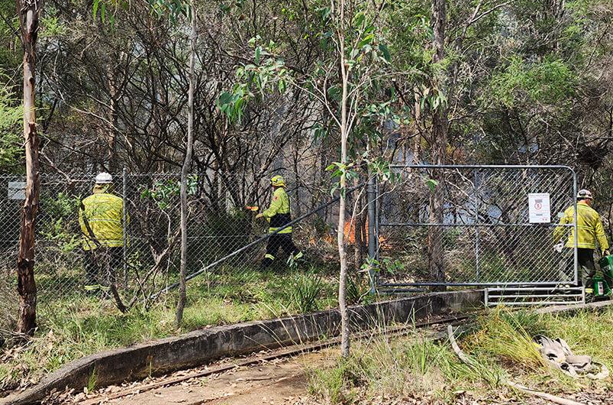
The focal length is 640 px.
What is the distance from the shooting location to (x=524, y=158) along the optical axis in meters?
14.3

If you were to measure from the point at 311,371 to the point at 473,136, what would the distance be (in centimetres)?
1006

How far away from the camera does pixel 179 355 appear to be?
7.30 meters

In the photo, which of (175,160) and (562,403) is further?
(175,160)

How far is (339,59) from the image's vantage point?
7.60 m

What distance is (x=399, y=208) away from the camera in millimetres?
11749

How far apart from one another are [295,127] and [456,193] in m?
3.69

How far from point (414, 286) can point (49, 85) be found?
27.7ft

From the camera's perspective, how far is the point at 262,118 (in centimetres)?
1321

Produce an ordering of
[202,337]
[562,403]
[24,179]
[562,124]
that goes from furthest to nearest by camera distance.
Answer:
1. [562,124]
2. [24,179]
3. [202,337]
4. [562,403]

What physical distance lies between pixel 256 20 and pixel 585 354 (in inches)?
318

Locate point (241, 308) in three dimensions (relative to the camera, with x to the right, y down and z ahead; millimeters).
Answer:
(-876, 1425, 8731)

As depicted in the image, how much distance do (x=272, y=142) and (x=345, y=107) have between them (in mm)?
6932

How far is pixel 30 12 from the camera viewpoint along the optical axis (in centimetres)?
704

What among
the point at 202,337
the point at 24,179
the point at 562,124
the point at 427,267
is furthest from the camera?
the point at 562,124

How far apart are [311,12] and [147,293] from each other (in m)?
5.70

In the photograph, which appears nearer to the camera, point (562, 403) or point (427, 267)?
point (562, 403)

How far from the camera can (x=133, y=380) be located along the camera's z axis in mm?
6885

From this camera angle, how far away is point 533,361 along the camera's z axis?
669cm

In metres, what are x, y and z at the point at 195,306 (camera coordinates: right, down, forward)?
(-1.52, 1.42, 8.83)

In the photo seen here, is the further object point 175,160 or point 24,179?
point 175,160

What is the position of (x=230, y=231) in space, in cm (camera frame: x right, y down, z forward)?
(-126, 49, 1079)

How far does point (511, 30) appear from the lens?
1440 centimetres
